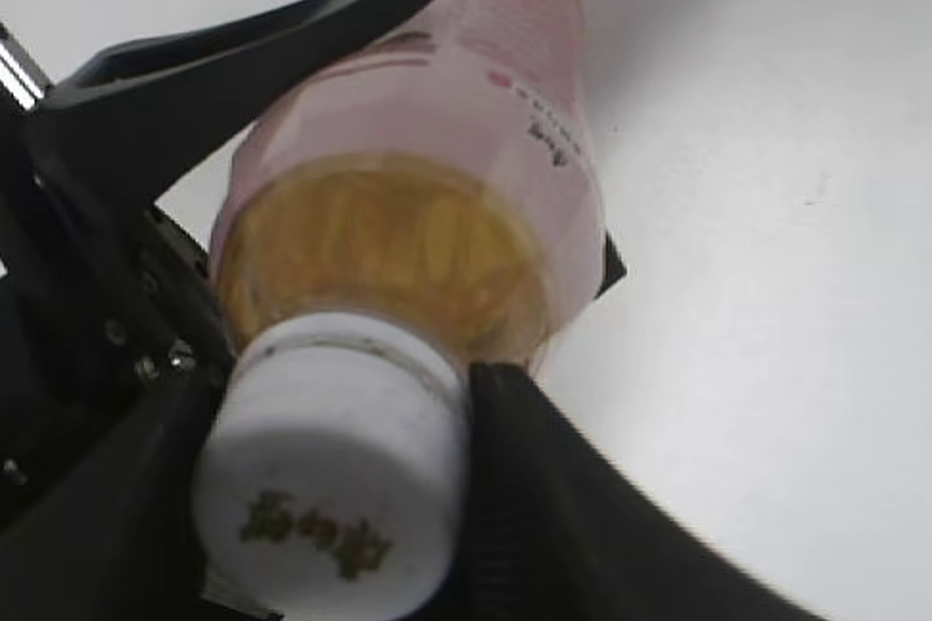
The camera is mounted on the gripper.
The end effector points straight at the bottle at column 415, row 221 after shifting one centimetre to the right and three centimetres up.
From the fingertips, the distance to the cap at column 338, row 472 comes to three centimetres.
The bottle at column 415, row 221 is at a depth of eleven centimetres.
